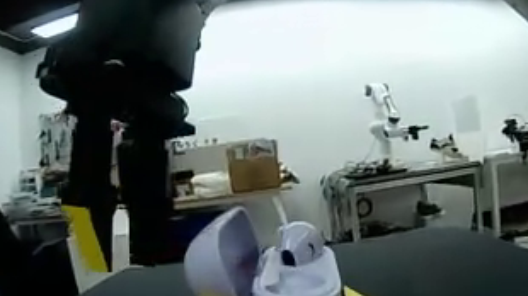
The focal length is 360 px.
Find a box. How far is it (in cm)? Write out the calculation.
Position in the image: (251, 160)
Endpoints: (250, 140), (256, 189)
Span in the image = √((256 − 250)² + (189 − 140)²) = 49 px
Actual span ≈ 34.0 cm
Depth = focal length × actual span ÷ span in the image = 360 × 34.0 ÷ 49 = 249.8 cm
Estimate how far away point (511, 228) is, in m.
2.985
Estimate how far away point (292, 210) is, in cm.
306.9
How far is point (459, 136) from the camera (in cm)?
255.6
